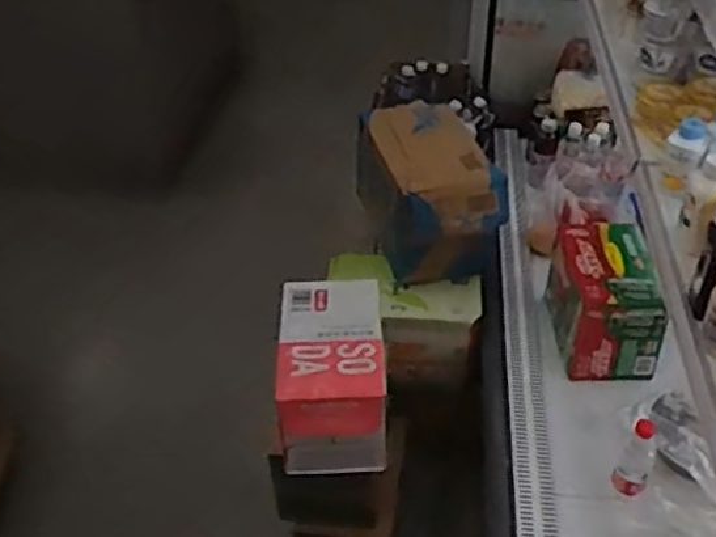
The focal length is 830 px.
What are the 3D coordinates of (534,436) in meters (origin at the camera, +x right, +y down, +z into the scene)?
(0.318, 0.302, 1.482)

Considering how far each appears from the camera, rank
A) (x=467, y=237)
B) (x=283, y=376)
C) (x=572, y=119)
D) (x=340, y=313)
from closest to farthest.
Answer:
(x=283, y=376) < (x=340, y=313) < (x=467, y=237) < (x=572, y=119)

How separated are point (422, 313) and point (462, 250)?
0.501 ft

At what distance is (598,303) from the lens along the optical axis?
4.898 ft

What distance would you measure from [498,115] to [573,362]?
0.917 m

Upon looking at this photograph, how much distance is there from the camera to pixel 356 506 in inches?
60.16

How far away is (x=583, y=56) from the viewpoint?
7.100ft

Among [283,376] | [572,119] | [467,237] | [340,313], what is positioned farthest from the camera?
[572,119]

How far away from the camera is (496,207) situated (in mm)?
1663

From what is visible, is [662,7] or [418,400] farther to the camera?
[418,400]

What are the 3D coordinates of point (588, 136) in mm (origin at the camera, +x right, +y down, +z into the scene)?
(555, -317, 1980)

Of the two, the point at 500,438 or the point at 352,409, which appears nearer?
the point at 352,409

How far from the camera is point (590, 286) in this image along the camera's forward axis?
59.20 inches

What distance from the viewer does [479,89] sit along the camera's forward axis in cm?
228.5

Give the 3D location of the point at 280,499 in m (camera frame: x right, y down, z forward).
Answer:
(-0.142, 0.427, 1.547)

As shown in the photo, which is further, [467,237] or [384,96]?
[384,96]

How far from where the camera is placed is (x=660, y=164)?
4.288 feet

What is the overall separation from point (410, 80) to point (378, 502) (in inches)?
46.63

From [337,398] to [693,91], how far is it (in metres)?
0.797

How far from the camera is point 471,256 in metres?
1.703

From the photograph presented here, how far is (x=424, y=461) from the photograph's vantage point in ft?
5.998

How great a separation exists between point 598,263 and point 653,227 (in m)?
0.303

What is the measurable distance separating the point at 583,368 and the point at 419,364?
1.150 ft
